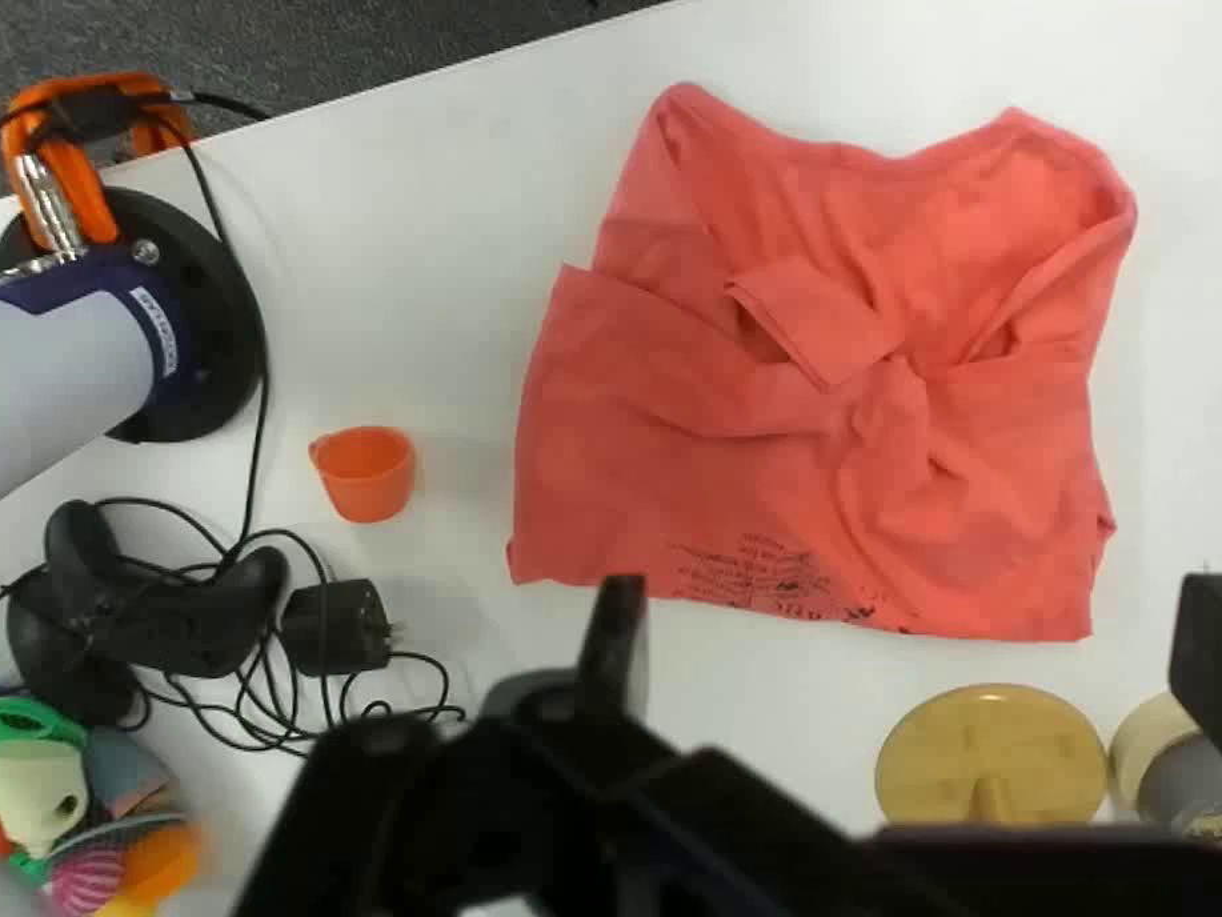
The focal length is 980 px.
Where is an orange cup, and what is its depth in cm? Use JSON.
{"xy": [368, 481], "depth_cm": 59.5}
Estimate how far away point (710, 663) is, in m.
0.698
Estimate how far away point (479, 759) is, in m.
0.113
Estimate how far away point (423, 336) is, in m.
0.607
